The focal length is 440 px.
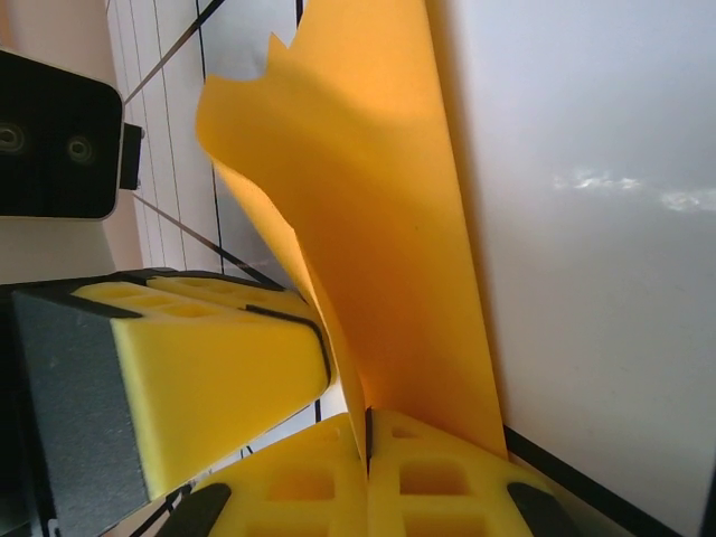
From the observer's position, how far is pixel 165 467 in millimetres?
80

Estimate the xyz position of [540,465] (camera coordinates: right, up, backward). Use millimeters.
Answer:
(28, -29, -67)

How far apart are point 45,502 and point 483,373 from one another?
4.23 inches

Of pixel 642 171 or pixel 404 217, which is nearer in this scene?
pixel 642 171

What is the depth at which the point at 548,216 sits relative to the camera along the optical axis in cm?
5.9

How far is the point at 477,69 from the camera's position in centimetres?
6.5

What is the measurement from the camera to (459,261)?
0.240 feet

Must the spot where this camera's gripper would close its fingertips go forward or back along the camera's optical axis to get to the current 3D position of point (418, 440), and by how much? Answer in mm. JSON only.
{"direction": "back", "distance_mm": 17}

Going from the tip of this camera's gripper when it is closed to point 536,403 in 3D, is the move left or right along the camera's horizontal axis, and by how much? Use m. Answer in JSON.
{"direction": "right", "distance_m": 0.025}

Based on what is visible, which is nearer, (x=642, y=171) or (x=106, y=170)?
(x=642, y=171)

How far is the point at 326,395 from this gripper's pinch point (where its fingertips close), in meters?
0.042

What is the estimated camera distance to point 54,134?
125 mm

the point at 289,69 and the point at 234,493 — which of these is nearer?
the point at 234,493

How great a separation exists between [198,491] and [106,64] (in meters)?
0.613

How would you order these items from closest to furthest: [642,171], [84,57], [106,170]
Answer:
1. [642,171]
2. [106,170]
3. [84,57]

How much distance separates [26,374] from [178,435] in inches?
1.80

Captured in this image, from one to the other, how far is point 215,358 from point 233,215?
112 mm

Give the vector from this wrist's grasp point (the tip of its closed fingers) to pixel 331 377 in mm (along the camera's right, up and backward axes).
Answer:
(-8, 11, -7)

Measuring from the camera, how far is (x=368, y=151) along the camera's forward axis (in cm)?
8.8

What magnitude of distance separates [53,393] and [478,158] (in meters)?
0.097

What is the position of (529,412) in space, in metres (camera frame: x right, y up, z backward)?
(0.026, -0.021, -0.067)

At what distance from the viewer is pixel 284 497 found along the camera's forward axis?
0.228 ft

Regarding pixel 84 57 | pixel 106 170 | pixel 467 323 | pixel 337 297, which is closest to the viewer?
pixel 467 323

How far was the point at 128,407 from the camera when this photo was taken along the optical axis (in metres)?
0.080

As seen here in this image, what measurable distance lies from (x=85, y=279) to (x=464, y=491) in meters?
0.122

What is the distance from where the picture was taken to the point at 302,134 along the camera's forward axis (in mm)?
110

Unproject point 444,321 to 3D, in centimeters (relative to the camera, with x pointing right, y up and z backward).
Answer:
(1.5, -0.9, -7.8)
